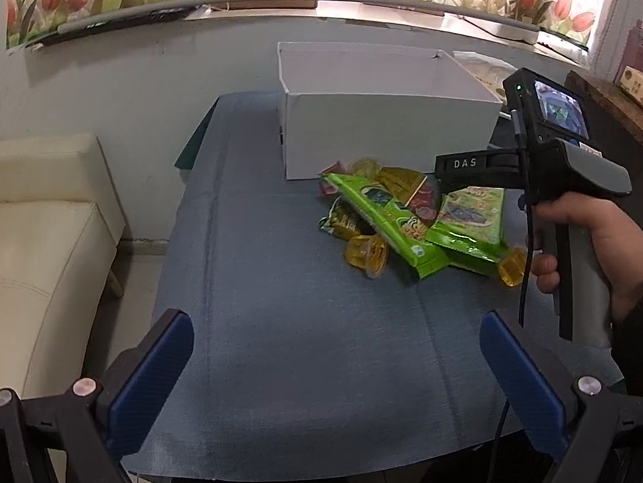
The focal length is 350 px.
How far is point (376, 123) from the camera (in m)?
0.403
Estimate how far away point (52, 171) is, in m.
0.654
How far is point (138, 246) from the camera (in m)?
1.005
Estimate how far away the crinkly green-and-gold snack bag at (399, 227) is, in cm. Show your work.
True size ≈ 13.3 cm
Edge pixels: (349, 175), (439, 269)
Size in the image = sqrt((439 - 349)^2 + (269 - 175)^2) = 130 px
Depth = focal length * true size / size in the image = 350 * 13.3 / 130 = 35.8 cm
